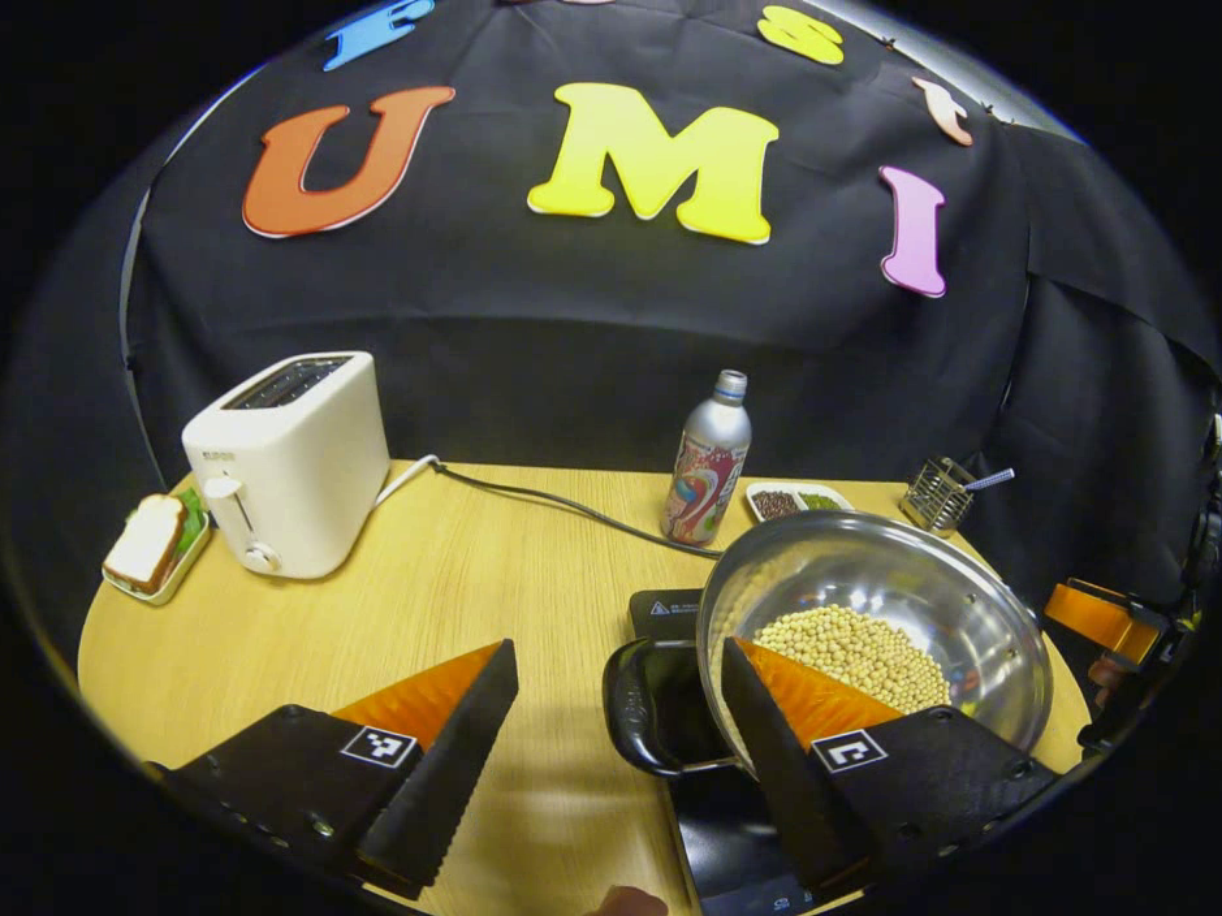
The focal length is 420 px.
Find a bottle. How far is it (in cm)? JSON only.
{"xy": [715, 444], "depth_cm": 30.4}
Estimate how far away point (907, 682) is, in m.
0.19
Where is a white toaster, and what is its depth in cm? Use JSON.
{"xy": [286, 444], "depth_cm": 17.9}
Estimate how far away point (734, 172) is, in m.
0.38
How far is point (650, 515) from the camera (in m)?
0.37
